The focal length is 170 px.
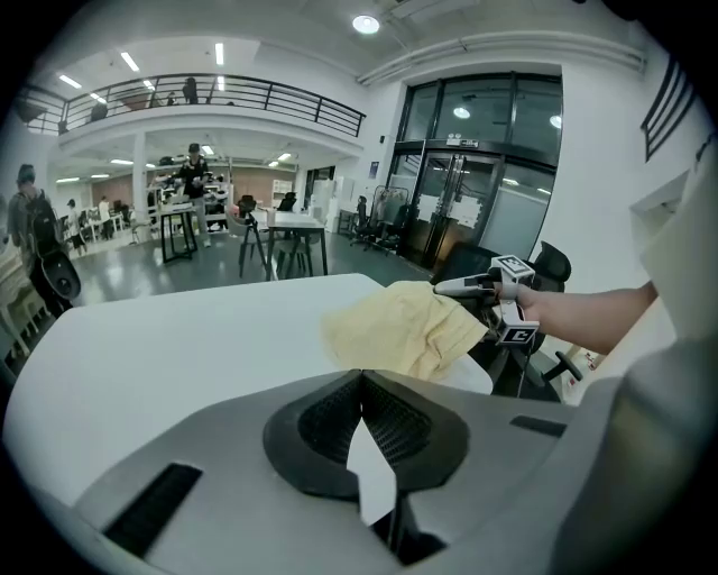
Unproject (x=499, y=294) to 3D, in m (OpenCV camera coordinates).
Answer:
(0.229, 0.013, 0.234)

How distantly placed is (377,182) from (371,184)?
0.690ft

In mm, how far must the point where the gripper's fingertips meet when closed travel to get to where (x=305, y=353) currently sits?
252

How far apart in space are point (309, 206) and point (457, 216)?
17.050 feet

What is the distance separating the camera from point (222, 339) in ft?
0.942

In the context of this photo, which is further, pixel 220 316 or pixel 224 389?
pixel 220 316

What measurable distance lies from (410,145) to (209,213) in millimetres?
5302

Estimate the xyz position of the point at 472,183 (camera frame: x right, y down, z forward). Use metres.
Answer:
(2.084, -1.914, 2.529)

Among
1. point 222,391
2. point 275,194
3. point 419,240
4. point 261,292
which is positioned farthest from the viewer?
point 275,194

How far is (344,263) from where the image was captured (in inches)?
119.59

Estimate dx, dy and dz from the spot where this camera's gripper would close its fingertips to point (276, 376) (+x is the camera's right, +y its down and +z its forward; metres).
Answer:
(-0.153, 0.103, 0.147)

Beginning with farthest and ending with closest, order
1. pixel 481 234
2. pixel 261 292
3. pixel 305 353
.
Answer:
pixel 481 234, pixel 261 292, pixel 305 353

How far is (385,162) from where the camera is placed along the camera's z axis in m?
3.687

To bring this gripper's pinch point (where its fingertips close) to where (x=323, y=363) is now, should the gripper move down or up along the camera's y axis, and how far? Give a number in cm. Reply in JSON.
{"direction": "down", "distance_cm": 9.4}

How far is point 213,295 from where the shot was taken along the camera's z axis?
39.6 cm

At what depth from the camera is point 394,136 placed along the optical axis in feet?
11.249

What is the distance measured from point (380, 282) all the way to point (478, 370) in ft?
7.547

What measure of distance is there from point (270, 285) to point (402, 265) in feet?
10.826

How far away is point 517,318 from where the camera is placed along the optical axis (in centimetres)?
20.0

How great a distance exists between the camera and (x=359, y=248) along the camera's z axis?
4.038m

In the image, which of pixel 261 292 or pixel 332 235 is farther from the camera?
pixel 332 235

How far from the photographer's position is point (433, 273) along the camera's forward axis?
3494mm

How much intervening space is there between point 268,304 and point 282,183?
724.4cm

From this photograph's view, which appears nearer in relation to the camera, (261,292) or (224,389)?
(224,389)

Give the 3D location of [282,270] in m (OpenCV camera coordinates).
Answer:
(-1.078, -0.228, 2.213)

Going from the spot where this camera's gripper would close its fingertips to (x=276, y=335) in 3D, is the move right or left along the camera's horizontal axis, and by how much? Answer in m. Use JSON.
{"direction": "left", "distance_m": 0.190}

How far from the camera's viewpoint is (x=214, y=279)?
1.696 metres
